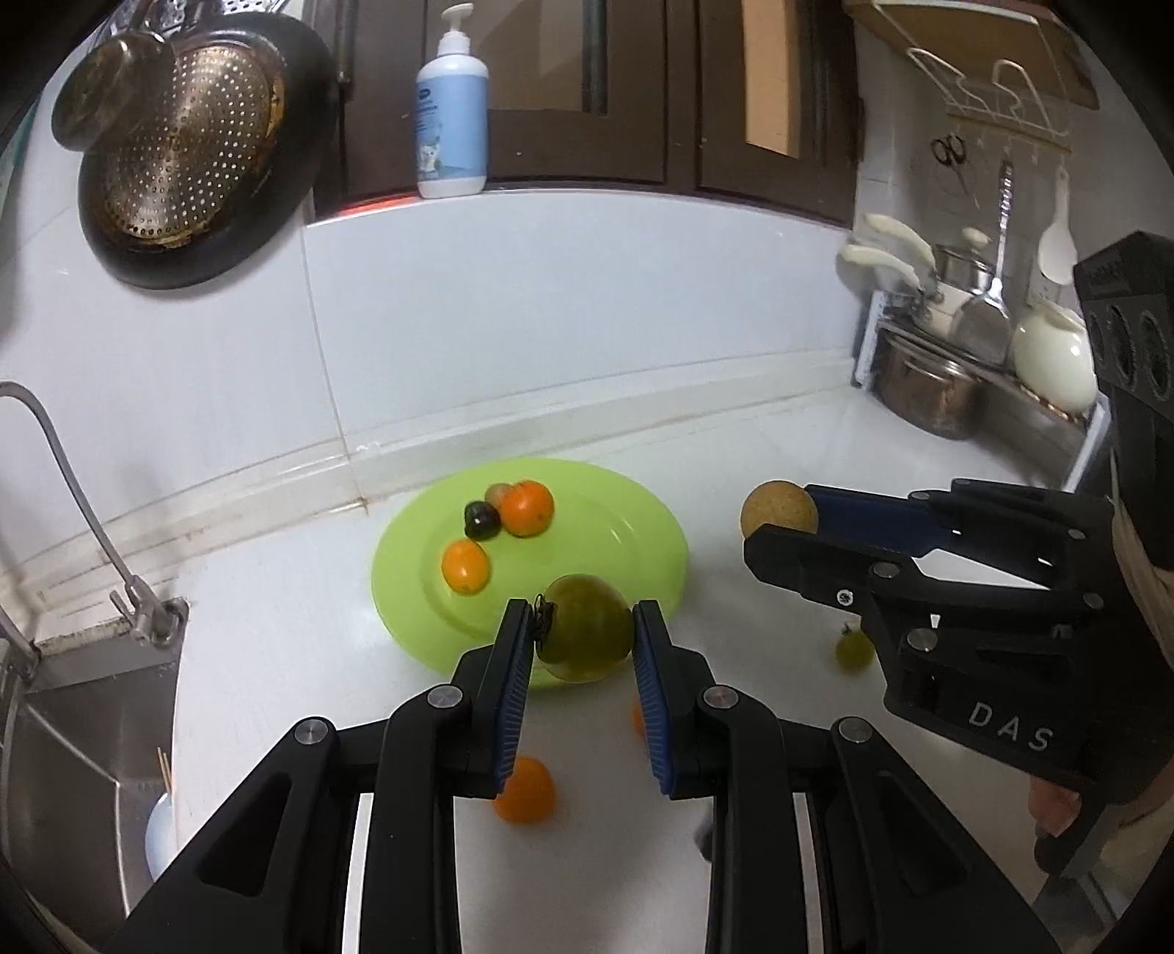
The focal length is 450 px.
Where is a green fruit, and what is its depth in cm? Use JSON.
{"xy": [588, 637], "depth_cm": 11.3}
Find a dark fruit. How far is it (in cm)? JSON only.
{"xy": [483, 521], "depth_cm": 32.0}
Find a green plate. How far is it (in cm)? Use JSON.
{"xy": [613, 531], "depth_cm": 33.6}
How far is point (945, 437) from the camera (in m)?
0.503
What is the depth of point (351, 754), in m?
0.066
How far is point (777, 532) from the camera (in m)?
0.124
